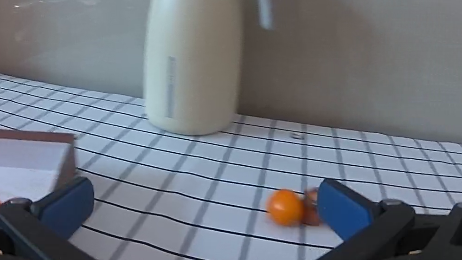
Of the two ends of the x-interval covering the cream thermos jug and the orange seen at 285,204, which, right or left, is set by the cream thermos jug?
left
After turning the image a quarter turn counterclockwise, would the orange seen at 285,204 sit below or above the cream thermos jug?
above
